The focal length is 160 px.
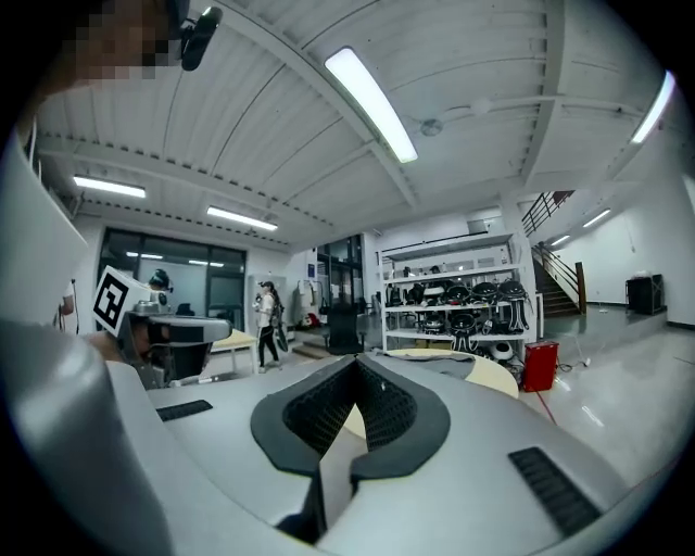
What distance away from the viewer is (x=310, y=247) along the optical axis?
166.17 inches

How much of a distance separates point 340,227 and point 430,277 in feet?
7.478

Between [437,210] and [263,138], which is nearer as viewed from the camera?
[263,138]

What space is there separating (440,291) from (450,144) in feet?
5.996

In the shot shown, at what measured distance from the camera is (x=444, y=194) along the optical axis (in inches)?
92.61

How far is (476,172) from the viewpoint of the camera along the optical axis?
179.5 cm

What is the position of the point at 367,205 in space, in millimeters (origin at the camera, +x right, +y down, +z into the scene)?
(205, -1319, 2821)

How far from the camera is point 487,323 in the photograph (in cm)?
164.7

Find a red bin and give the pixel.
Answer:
(541, 365)

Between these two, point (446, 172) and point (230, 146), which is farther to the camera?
point (446, 172)

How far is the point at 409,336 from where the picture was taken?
2132 mm

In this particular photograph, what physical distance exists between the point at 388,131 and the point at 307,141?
88.9cm

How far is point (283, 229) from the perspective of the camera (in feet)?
11.612

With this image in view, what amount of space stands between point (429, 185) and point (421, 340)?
2.336m

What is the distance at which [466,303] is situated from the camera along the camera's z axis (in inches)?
68.04

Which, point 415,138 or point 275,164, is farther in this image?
point 275,164

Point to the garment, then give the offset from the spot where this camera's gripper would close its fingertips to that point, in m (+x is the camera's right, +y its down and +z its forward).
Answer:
(445, 365), offset (0.519, 0.445, 0.701)

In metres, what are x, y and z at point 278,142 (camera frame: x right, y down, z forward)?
(-0.835, -1.460, 1.365)

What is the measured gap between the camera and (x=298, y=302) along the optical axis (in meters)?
4.587
